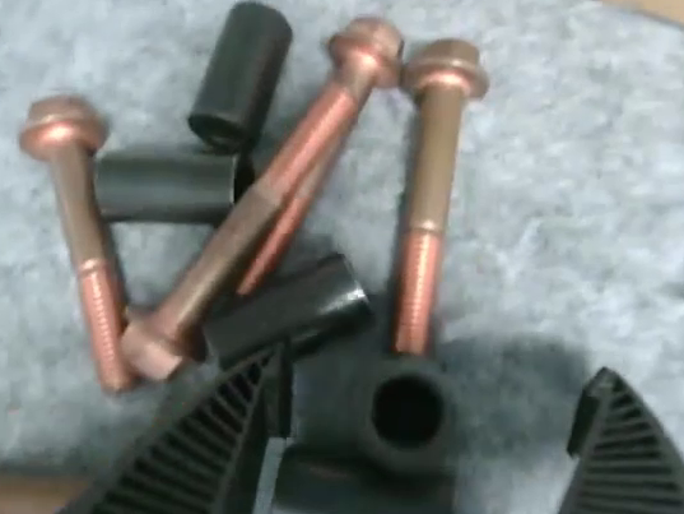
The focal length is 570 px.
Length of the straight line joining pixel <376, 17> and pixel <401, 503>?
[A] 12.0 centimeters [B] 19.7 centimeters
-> [A]
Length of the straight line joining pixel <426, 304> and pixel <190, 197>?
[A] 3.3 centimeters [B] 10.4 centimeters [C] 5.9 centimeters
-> [C]
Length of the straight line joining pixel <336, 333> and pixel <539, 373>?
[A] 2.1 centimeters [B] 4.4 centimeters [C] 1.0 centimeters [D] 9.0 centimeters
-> [B]
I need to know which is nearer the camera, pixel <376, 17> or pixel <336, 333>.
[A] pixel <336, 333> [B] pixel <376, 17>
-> [A]
